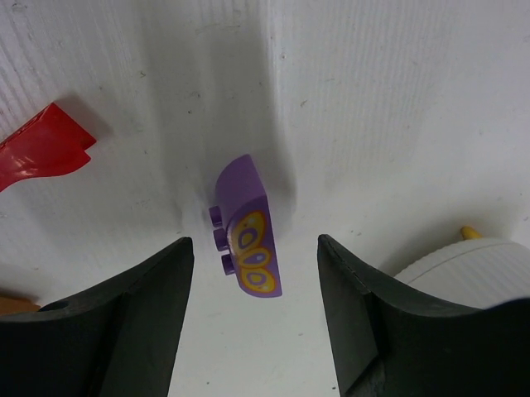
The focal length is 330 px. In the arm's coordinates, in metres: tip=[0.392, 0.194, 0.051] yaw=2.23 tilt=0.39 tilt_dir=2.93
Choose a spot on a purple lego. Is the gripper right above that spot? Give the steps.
Purple lego: at (247, 236)
Going straight down, the gripper lands at: (255, 243)
Gap right in the image ≈ -0.006 m
Gap up in the image ≈ 0.016 m
Image right, in the arm's axes = (cos(yaw), sin(yaw)) = (cos(2.23), sin(2.23)) = (-0.612, 0.790)
Image up, in the arm's axes = (-sin(yaw), cos(yaw)) = (-0.790, -0.612)
Move = gap right × image right + gap up × image up = -0.006 × (-0.612, 0.790) + 0.016 × (-0.790, -0.612) = (-0.009, -0.015) m
Target = tip + move = (0.392, 0.194) + (-0.009, -0.015) = (0.383, 0.179) m
Length of the move = √((-0.009)² + (-0.015)²) = 0.017 m
Lined up (within 0.02 m)? 0.017 < 0.02, so yes
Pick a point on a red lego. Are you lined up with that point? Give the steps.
Red lego: at (43, 151)
Going straight down, the gripper lands at: (255, 243)
Gap right in the image ≈ -0.068 m
Gap up in the image ≈ 0.055 m
Image right, in the arm's axes = (cos(yaw), sin(yaw)) = (cos(2.23), sin(2.23)) = (-0.612, 0.790)
Image up, in the arm's axes = (-sin(yaw), cos(yaw)) = (-0.790, -0.612)
Move = gap right × image right + gap up × image up = -0.068 × (-0.612, 0.790) + 0.055 × (-0.790, -0.612) = (-0.002, -0.087) m
Target = tip + move = (0.392, 0.194) + (-0.002, -0.087) = (0.390, 0.107) m
Length of the move = √((-0.002)² + (-0.087)²) = 0.087 m
Lined up (within 0.02 m)? 0.087 ≥ 0.02, so no
